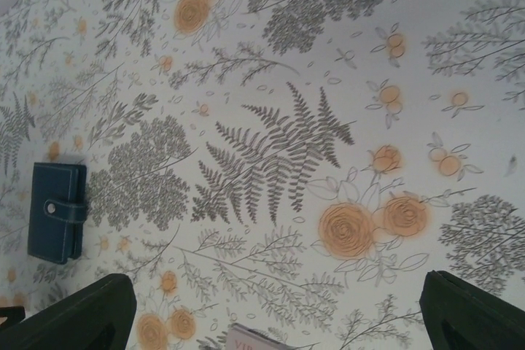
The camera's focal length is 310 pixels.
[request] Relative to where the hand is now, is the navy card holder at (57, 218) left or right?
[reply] left
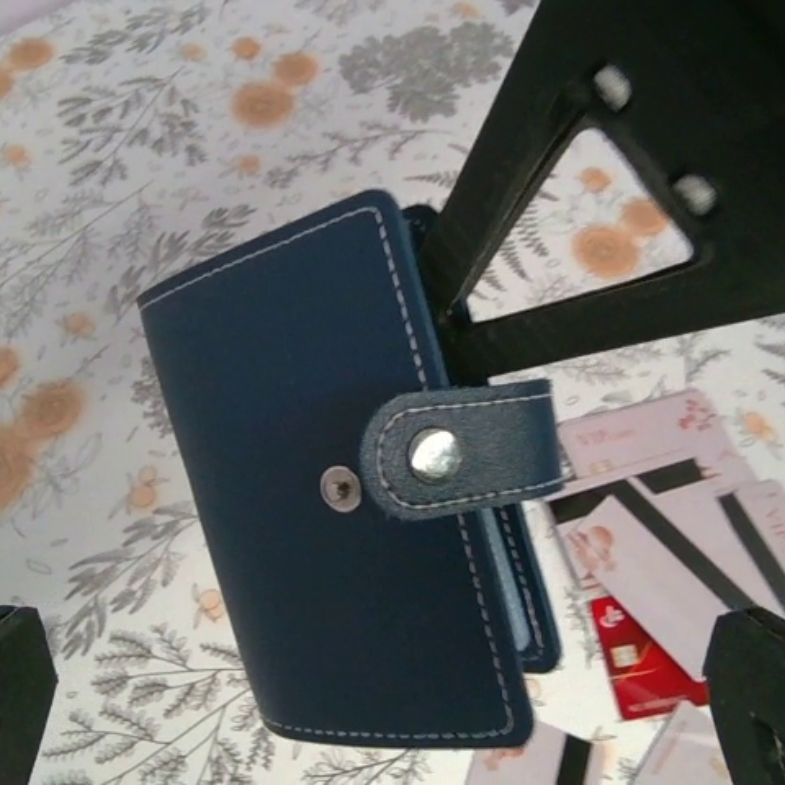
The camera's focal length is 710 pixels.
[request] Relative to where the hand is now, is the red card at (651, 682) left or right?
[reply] right
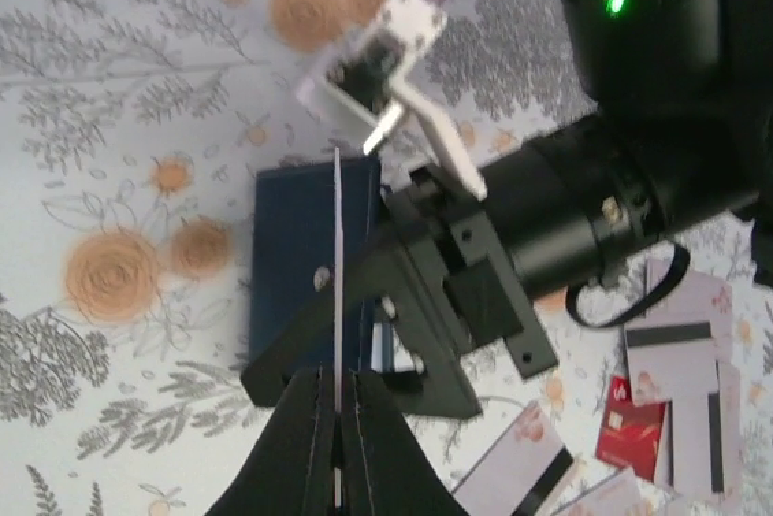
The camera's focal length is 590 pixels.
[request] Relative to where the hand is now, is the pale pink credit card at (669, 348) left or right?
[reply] right
